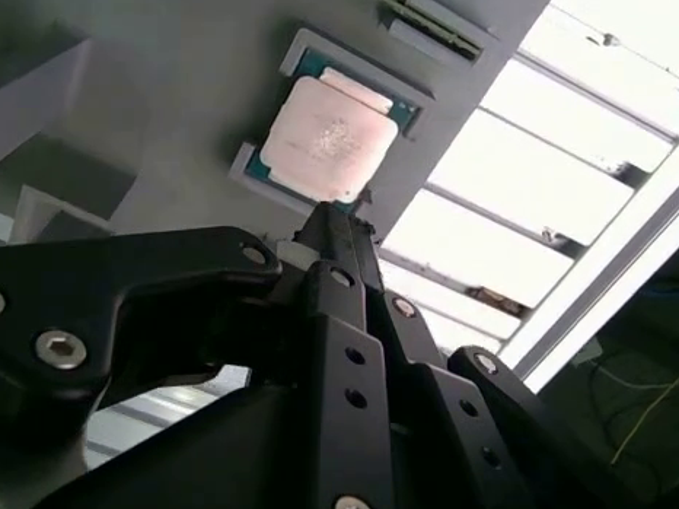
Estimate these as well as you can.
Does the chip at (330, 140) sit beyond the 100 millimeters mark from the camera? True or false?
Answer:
true
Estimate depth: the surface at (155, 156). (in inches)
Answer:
It's 9.3 inches away.
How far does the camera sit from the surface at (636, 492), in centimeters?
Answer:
The camera is 163.1 centimeters from the surface at (636, 492).
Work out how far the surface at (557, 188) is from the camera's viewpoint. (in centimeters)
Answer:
Roughly 25.6 centimeters from the viewpoint.
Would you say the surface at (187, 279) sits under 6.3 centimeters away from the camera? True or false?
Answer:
false
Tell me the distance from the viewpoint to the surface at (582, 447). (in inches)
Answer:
The surface at (582, 447) sits about 4.2 inches away.
